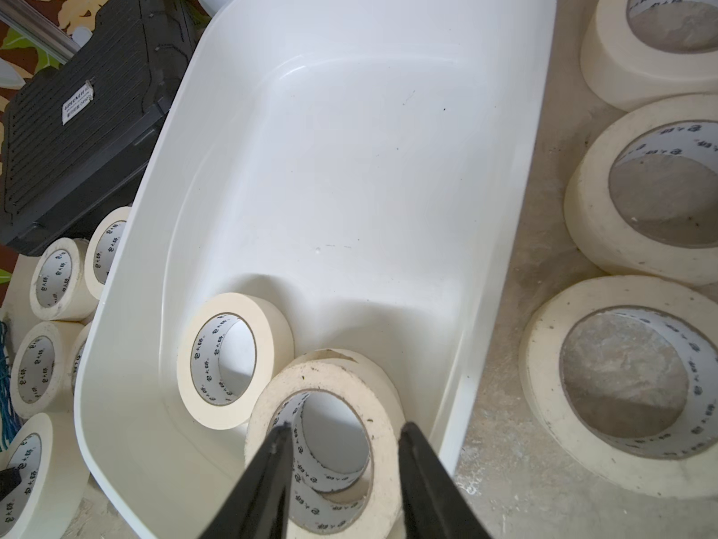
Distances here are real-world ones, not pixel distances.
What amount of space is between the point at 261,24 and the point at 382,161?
7.69 inches

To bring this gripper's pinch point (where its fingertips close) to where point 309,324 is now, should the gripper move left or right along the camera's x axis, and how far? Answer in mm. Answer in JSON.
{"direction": "left", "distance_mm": 45}

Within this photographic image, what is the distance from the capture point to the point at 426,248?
0.279 m

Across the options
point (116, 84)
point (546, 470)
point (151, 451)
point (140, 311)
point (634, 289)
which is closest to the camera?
point (634, 289)

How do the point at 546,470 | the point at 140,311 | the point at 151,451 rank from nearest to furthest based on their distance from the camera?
the point at 546,470 < the point at 151,451 < the point at 140,311

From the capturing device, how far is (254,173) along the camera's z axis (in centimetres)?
36.3

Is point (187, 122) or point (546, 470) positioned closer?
point (546, 470)

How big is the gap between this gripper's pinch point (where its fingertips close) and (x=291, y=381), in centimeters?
13.0

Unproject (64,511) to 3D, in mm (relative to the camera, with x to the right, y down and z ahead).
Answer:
(-285, 218, 275)

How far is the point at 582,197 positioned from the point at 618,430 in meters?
0.149

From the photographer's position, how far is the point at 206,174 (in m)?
0.338

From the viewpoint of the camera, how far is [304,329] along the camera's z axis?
11.83 inches

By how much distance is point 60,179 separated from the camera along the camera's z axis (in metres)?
0.373

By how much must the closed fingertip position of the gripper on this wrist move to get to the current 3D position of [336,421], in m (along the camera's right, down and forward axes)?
(-0.016, 0.077, 0.177)

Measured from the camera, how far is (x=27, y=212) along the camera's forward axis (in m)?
0.386

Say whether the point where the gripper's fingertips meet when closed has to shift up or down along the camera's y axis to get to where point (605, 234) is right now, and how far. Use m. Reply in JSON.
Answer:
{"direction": "up", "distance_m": 0.072}

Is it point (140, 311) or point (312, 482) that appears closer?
point (312, 482)

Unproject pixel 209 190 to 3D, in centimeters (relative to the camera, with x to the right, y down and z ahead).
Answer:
(-17.6, -8.6, 34.4)

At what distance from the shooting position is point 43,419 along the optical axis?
292 mm

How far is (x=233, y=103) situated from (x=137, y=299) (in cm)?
23.2

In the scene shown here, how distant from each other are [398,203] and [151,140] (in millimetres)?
308

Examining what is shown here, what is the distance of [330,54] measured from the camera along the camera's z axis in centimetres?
34.5

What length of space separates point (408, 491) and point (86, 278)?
47.8cm

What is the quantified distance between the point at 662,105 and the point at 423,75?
18.7cm

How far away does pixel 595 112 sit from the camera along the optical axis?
0.262 m

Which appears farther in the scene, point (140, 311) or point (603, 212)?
point (140, 311)

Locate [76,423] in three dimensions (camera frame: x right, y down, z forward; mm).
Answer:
(-252, 128, 254)
